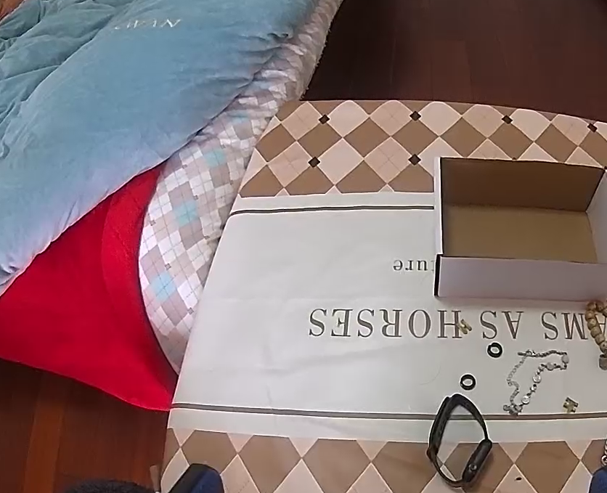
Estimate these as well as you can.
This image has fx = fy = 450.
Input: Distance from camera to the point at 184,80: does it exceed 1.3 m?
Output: nope
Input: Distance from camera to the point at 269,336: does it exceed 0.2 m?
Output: yep
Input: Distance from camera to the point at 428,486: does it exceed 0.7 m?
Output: nope
